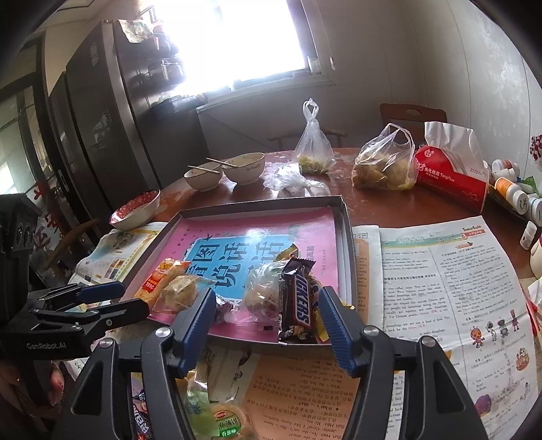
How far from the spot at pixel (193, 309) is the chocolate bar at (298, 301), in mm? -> Roughly 98 millimetres in a straight line.
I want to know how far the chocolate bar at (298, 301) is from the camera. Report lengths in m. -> Somewhere near 0.167 metres.
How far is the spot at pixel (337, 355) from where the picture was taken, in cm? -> Around 8.0 centimetres.
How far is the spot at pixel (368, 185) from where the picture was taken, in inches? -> About 15.0 inches.
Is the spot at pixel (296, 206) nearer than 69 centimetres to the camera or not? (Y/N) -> Y
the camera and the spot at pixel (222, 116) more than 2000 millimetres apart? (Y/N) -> N
